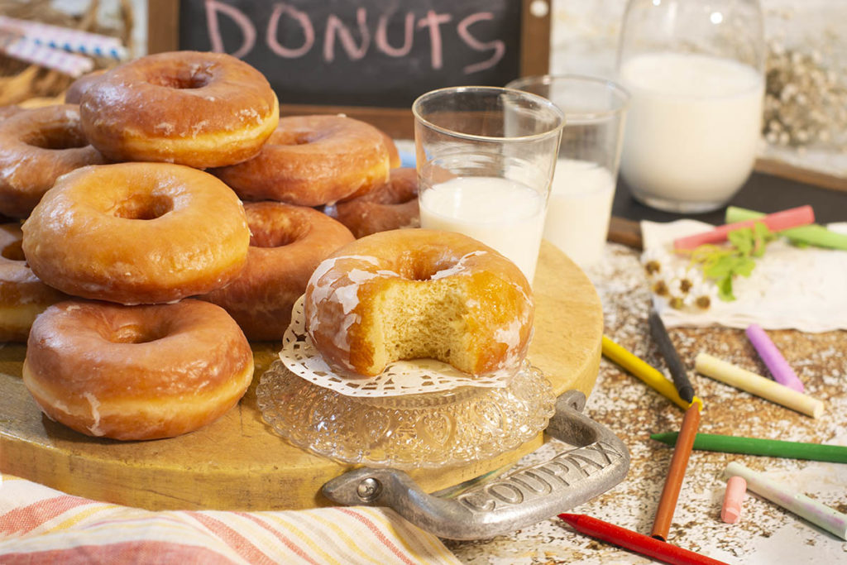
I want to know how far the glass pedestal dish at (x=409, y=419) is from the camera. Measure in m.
Estimated at 0.542 meters.
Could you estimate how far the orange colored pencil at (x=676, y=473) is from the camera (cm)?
It's roughly 56.7 centimeters from the lens.
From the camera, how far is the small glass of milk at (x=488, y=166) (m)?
The camera is 0.622 meters from the small glass of milk at (x=488, y=166).
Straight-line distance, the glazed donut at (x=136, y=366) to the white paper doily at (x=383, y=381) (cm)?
I get 9.7 centimeters.
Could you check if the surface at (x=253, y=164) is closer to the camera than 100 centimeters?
Yep.
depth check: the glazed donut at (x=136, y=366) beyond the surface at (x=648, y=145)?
Nope.
